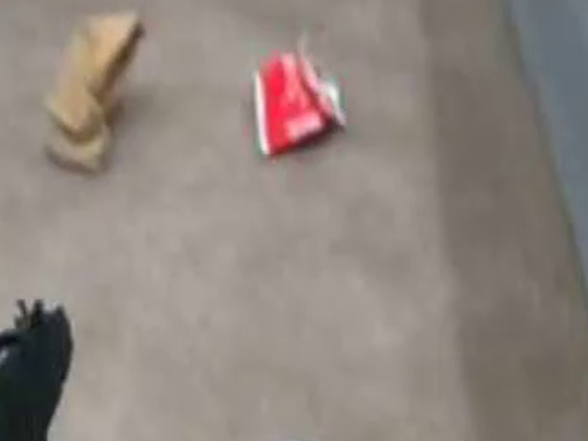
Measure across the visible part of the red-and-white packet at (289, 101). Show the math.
Actual span ≈ 10.4 cm
Edge pixels: (254, 109), (339, 91)
Span in pixels = √((339 − 254)² + (109 − 91)²) = 87 px
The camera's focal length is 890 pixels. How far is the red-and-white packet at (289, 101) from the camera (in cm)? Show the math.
Distance from the camera = focal length × actual span ÷ span in pixels = 890 × 10.4 ÷ 87 = 106.4 cm
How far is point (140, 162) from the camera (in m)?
1.005
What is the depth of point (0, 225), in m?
0.922
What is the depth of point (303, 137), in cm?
104.0
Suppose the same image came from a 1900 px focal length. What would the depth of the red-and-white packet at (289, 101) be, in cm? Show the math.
Distance from the camera = focal length × actual span ÷ span in pixels = 1900 × 10.4 ÷ 87 = 227.1 cm
